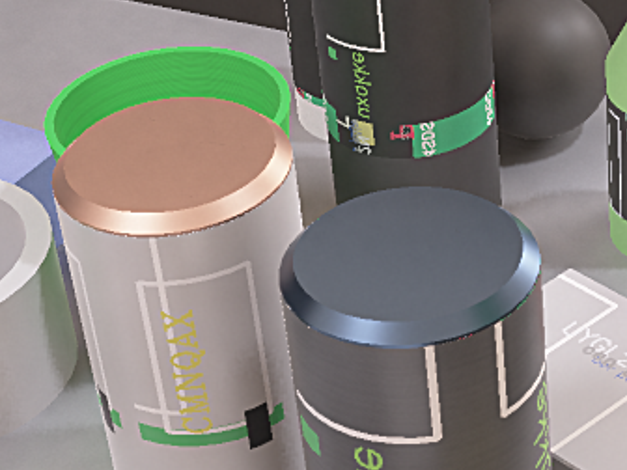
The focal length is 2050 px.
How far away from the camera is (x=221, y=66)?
2.255 ft

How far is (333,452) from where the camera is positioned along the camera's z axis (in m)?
0.520

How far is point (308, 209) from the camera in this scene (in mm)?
752

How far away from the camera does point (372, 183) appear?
0.711 metres

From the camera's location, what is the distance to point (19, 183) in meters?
0.721

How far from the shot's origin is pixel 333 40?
0.686 metres

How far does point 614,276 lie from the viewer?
0.699 metres

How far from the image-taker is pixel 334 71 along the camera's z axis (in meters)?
0.694

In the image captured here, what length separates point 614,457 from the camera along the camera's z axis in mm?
579
